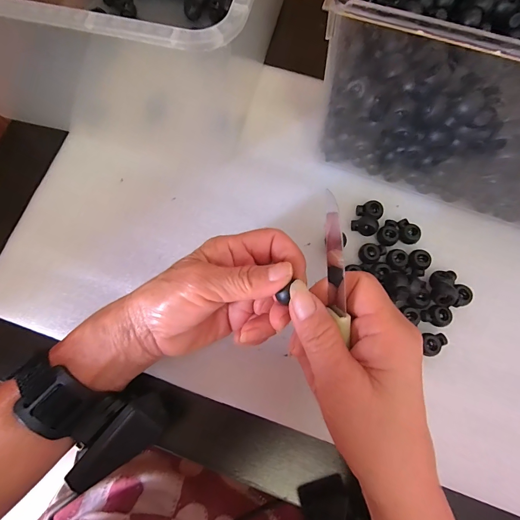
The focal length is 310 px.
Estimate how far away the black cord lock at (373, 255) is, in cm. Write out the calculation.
Edge pixels: (358, 252), (385, 252)
True size: about 2.5 cm
Size in the image = 385 - 358 = 27 px
Distance = focal length * true size / size in the image = 310 * 2.5 / 27 = 28.7 cm
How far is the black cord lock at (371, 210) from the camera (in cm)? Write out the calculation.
Edge pixels: (355, 209), (383, 209)
True size: about 2.7 cm
Size in the image = 383 - 355 = 28 px
Distance = focal length * true size / size in the image = 310 * 2.7 / 28 = 29.9 cm
